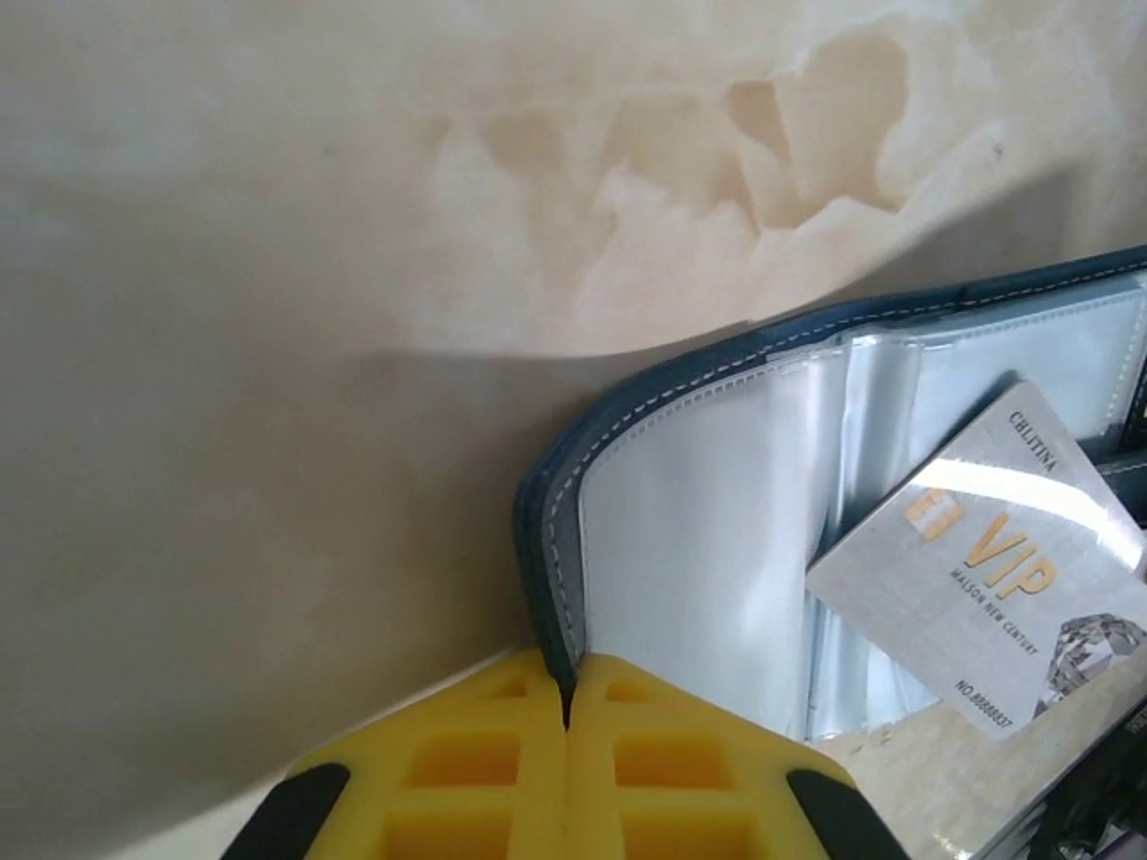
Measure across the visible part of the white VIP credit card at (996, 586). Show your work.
True span ~ 5.4 cm
Endpoints: (905, 670), (1106, 486)
Span in pixels = sqrt((1106 - 905)**2 + (670 - 486)**2) = 273 px
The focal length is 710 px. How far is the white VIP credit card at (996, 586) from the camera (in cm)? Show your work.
Distance from the camera = focal length * true span / span in pixels = 710 * 5.4 / 273 = 14.0 cm
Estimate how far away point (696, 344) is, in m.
0.104
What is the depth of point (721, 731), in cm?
7.1
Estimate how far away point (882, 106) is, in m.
0.110
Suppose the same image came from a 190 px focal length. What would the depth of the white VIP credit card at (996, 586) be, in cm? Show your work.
Distance from the camera = focal length * true span / span in pixels = 190 * 5.4 / 273 = 3.8 cm
